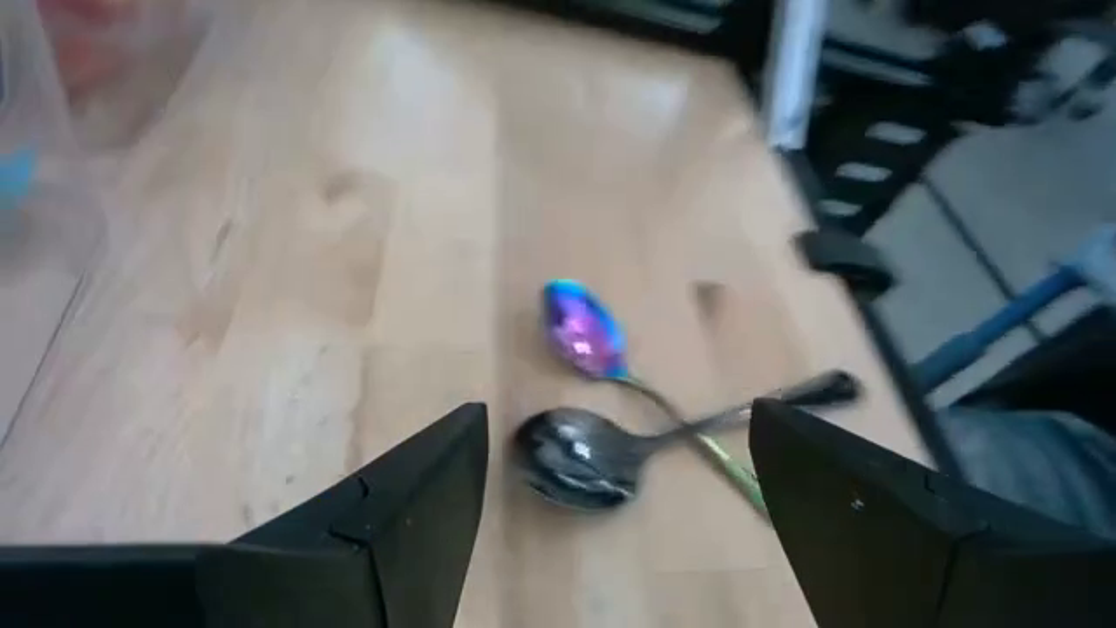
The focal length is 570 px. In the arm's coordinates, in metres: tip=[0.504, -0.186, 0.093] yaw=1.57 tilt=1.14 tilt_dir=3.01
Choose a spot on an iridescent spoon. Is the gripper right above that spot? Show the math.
Iridescent spoon: pixel (583, 328)
Spot straight below the gripper: (519, 573)
Error right in the image ≈ 0.016 m
Error up in the image ≈ 0.085 m
Image right, in the arm's axes = (cos(yaw), sin(yaw)) = (cos(1.57), sin(1.57)) = (0.001, 1.000)
Image up, in the arm's axes = (-sin(yaw), cos(yaw)) = (-1.000, 0.001)
Move = error right * image right + error up * image up = 0.016 * (0.001, 1.000) + 0.085 * (-1.000, 0.001) = (-0.085, 0.016) m
Target = tip + move = (0.504, -0.186) + (-0.085, 0.016) = (0.419, -0.170) m
Length of the move = sqrt((-0.085)^2 + 0.016^2) = 0.086 m
Lined up (within 0.02 m)? 0.086 >= 0.02, so no
